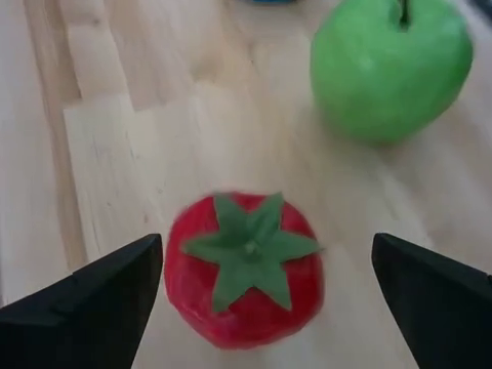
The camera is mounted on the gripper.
Operator: How far off is the toy tomato at (246, 269) from the hand's fingertips?
Robot: 12 mm.
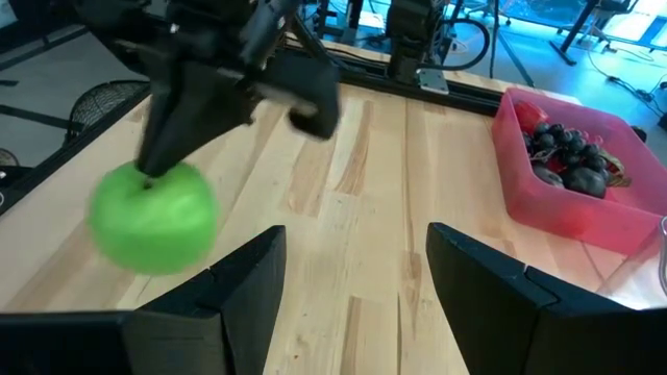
Operator: How far off is the apple from the hand's fingertips?
Robot: 150 mm.
